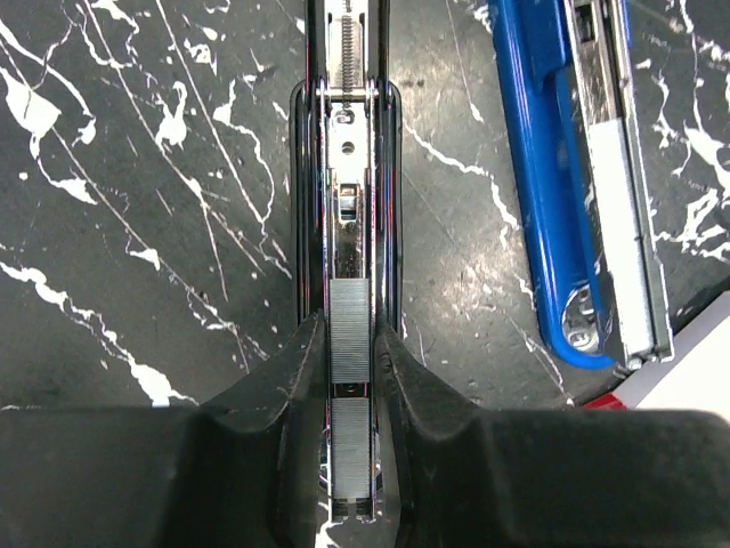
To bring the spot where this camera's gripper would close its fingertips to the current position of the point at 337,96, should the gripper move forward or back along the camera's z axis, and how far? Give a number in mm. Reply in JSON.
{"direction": "back", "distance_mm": 20}

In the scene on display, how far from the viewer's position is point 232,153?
0.514ft

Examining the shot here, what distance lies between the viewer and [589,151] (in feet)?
0.431

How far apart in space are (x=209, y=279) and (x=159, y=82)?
0.070 meters

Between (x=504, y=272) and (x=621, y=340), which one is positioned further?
(x=504, y=272)

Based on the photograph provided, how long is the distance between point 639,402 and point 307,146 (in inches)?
6.08

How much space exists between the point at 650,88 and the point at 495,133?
5.6cm

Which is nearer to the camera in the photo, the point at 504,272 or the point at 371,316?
the point at 371,316

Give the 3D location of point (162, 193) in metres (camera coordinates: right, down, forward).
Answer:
(-0.069, -0.030, 0.159)

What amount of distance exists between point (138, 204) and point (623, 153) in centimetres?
16.0

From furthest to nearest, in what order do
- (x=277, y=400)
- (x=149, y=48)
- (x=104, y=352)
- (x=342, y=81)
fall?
(x=104, y=352) → (x=149, y=48) → (x=342, y=81) → (x=277, y=400)

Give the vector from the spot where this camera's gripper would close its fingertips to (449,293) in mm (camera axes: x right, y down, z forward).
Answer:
(37, -13, 19)

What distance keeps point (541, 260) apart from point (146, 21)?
6.23 inches

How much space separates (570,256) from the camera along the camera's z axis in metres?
0.157

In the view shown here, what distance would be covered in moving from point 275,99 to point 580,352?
5.62 inches

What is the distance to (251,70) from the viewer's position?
0.151 meters

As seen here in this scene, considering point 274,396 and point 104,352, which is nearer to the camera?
point 274,396

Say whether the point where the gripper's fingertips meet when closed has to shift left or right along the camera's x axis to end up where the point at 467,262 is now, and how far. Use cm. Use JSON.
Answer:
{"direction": "right", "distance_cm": 4.3}

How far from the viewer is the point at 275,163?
15.8cm

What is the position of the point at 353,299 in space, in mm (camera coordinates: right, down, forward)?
(-1, 7, 137)

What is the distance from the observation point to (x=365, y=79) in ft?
0.422

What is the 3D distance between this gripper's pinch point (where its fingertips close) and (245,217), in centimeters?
5.7

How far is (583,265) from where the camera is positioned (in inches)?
6.18

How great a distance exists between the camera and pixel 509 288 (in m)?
0.168

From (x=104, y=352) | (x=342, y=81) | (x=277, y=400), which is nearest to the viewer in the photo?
(x=277, y=400)

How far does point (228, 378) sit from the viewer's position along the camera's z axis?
17.4 cm

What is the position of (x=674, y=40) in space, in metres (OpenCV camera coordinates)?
(0.109, -0.081, 0.151)
